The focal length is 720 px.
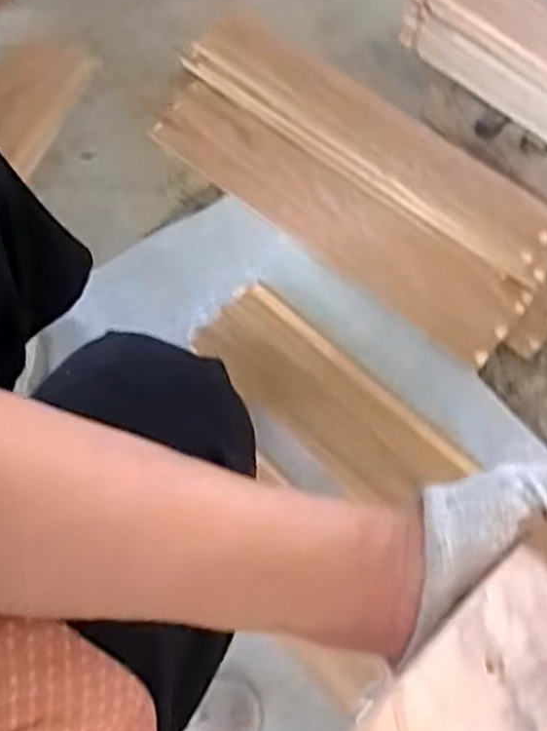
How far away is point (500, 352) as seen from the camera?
0.851 metres

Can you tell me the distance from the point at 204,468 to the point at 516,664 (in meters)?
0.140

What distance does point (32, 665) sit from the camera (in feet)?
1.025

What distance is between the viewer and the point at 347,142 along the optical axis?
3.002 ft

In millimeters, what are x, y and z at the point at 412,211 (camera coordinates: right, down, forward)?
(177, -202, 896)

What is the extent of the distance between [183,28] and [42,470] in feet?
3.052

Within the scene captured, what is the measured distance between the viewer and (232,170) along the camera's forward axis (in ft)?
3.068

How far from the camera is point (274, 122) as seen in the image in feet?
3.050

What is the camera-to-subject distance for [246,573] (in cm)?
30.5

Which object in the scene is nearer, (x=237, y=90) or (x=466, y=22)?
(x=466, y=22)

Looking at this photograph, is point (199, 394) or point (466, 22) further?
point (466, 22)

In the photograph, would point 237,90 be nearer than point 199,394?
No

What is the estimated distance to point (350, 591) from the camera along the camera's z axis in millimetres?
309

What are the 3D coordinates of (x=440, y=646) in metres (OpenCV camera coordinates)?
(0.059, 0.095, 0.267)

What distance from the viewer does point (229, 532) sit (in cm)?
30.0

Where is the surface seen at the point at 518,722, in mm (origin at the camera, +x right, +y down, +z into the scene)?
(82, 116, 258)

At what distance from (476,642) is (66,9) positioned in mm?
1093

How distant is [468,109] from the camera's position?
961 mm

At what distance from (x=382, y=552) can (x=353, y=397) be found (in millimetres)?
544

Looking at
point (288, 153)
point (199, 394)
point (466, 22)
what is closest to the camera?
point (199, 394)

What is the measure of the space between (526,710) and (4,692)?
0.198 m

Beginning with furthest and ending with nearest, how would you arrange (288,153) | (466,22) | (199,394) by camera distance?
(288,153), (466,22), (199,394)

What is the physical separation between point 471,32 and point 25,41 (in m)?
0.667
